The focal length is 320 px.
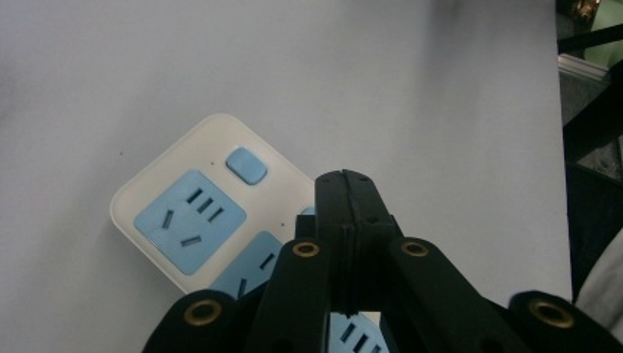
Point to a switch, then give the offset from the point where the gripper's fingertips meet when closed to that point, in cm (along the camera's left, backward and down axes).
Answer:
(246, 163), offset (3.9, -3.1, -1.3)

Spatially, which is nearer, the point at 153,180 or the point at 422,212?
the point at 153,180

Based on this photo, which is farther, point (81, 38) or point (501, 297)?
point (81, 38)

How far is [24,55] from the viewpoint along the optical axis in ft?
0.608

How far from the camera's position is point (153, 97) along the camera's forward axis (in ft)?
0.608

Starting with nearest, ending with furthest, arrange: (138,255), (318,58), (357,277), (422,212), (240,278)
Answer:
(357,277), (240,278), (138,255), (422,212), (318,58)

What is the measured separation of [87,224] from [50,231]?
16 millimetres

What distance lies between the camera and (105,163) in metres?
0.168

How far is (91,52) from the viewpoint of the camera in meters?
0.192

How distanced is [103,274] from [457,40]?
267mm

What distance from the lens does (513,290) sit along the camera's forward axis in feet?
0.562

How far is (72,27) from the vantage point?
0.196m

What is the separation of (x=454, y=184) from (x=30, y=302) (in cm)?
22.2

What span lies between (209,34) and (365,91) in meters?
0.108

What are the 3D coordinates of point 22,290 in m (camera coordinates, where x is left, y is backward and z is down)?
(0.129, -0.142, 0.051)

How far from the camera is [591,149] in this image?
433mm

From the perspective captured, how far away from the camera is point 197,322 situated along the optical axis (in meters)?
0.051

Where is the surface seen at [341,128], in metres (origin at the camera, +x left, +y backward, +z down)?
(-0.018, -0.194, -0.029)
